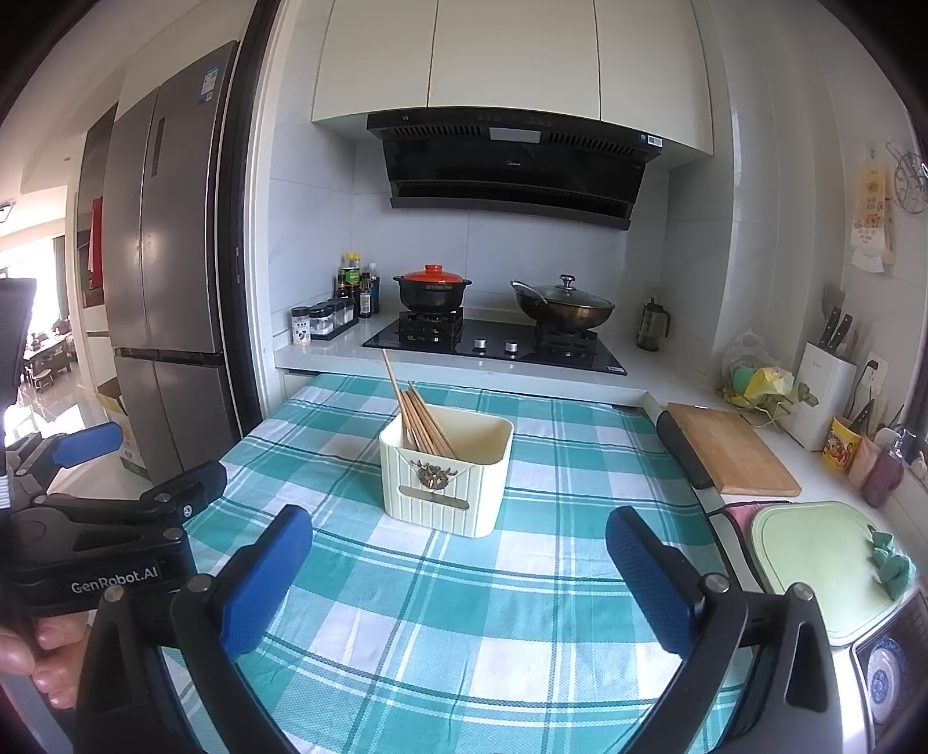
Query: To end up at the wooden board near (729, 449), should the red-lidded pot near (433, 289) be nudged left or right?
Result: right
Query: If the wok near (562, 307) had to go to where the wooden board near (729, 449) is, what would the move be in the camera's left/right, up/down and forward/back directions? I need it in cm. Use signs: + is right and down and forward.
Result: 22.7, 35.4, -41.6
Query: Is the red-lidded pot near (433, 289) thinner than 30 cm in width? (yes/no)
Result: yes
Query: To put the red-lidded pot near (433, 289) at the wooden board near (729, 449), which way in the frame must it move? Answer with up or down.
Result: down
Query: To end up at the red-lidded pot near (433, 289), does the wooden board near (729, 449) have to move farther from the camera or closer to it?
Result: farther
